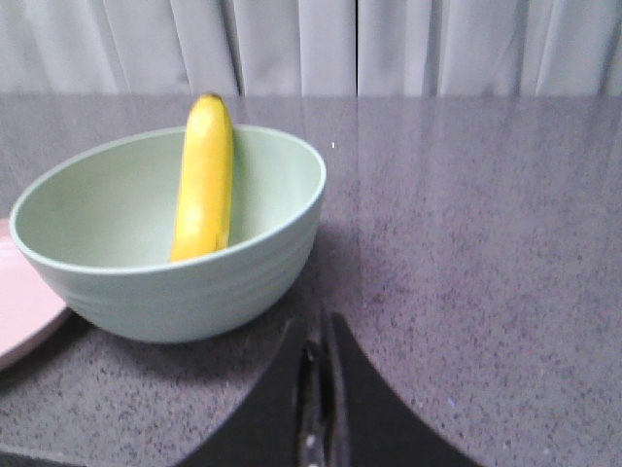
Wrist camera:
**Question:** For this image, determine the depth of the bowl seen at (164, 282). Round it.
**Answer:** From where the picture was taken, the bowl seen at (164, 282) is about 24 cm away.

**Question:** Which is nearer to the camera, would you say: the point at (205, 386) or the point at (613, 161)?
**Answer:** Out of the point at (205, 386) and the point at (613, 161), closest to the camera is the point at (205, 386).

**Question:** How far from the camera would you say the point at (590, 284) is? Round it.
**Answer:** The camera sees the point at (590, 284) at a depth of 35 cm.

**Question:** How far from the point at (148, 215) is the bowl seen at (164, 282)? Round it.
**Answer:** The segment joining the bowl seen at (164, 282) and the point at (148, 215) has a length of 17 cm.

